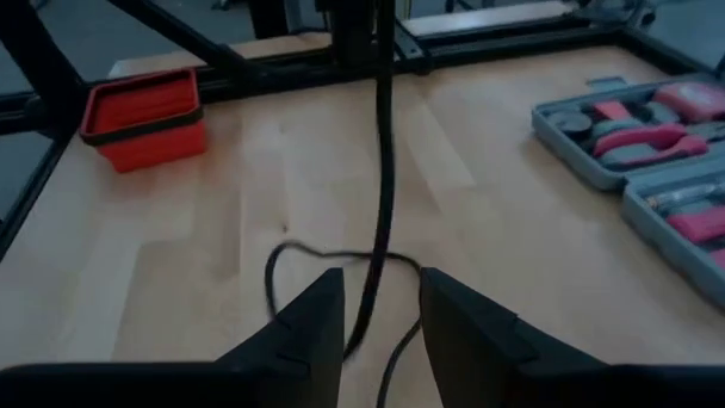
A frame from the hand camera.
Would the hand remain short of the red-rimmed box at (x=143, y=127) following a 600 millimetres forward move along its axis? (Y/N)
N.
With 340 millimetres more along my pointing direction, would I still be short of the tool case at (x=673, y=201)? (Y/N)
N.
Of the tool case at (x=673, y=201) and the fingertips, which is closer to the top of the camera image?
The tool case at (x=673, y=201).
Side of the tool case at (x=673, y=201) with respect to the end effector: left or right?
Right.
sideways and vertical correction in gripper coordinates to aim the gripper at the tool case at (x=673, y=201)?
244 millimetres right and 37 millimetres down.
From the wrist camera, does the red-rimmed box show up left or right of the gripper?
Left.
